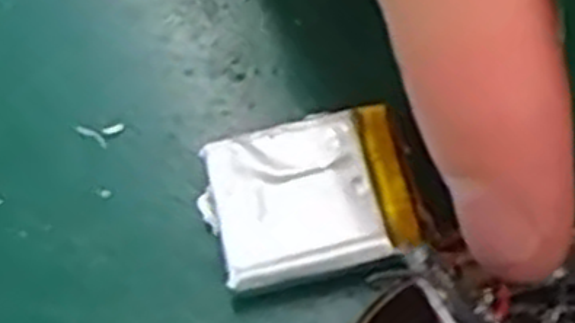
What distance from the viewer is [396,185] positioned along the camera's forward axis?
0.373 feet

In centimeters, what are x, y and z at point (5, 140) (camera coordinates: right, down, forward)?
(-3.3, -0.2, 12.7)

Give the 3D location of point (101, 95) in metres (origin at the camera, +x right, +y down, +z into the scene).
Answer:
(-0.022, -0.008, 0.130)

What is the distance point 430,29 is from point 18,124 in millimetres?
59

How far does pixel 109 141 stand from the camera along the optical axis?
12.5 centimetres

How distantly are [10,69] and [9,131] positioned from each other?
1.0cm

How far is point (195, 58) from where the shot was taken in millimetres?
131

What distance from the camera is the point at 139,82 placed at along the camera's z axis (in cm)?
13.0

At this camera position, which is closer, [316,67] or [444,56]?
[444,56]

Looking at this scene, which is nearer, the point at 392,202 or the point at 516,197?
the point at 516,197

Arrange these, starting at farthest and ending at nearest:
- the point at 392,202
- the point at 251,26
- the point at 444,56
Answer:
the point at 251,26, the point at 392,202, the point at 444,56

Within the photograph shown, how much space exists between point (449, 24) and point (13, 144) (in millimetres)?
61

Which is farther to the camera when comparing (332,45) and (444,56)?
(332,45)

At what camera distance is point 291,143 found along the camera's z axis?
11.6 cm

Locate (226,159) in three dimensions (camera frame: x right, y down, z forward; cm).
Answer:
(-0.7, 0.0, 11.6)

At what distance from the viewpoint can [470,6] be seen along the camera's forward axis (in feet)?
0.280

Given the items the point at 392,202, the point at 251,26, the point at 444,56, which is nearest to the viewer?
the point at 444,56

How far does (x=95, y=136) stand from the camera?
0.412ft

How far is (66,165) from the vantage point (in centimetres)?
12.4

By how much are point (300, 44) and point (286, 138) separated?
1.9 cm

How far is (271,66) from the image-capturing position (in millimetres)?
129
